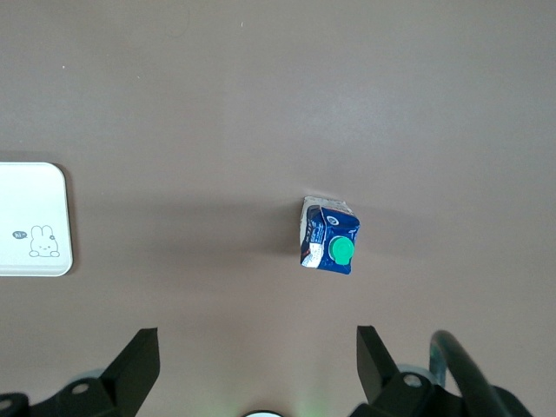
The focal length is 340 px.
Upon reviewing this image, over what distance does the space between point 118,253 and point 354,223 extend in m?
0.463

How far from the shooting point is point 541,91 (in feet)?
1.895

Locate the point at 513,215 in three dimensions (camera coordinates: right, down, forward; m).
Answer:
(0.432, 0.011, 0.615)

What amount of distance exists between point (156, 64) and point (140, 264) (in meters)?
0.371

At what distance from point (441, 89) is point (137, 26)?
21.26 inches

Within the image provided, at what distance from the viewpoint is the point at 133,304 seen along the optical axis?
66.5 cm

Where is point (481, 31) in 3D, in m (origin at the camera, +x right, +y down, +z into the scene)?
(0.342, -0.302, 0.565)

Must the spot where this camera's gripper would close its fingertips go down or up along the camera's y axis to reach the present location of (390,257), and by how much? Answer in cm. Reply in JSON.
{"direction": "down", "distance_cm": 3.0}

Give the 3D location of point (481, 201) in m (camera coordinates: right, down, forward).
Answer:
(0.370, -0.015, 0.612)

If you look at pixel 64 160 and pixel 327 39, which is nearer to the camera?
pixel 327 39

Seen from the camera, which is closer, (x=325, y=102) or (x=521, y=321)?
(x=325, y=102)

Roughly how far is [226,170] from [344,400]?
0.525 metres

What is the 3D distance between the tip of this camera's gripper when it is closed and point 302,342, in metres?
0.548

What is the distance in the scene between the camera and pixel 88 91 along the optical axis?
59.9 cm

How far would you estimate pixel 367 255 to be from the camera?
2.084ft

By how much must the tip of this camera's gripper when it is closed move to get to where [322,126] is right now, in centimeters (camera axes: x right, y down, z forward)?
(8.7, -20.8, 43.5)

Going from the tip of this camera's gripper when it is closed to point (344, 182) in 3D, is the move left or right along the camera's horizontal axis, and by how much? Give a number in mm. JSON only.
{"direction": "right", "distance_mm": 128}

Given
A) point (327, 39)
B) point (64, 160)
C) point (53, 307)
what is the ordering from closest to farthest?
1. point (327, 39)
2. point (64, 160)
3. point (53, 307)

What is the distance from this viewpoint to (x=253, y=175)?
0.616m

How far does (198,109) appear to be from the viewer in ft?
1.965

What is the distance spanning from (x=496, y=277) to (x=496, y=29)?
1.455ft

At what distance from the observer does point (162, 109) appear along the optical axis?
600 millimetres

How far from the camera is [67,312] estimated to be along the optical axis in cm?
67.1

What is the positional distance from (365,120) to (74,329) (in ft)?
2.304

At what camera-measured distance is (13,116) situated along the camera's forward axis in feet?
1.997

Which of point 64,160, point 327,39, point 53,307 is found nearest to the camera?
point 327,39

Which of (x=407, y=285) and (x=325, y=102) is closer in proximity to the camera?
(x=325, y=102)
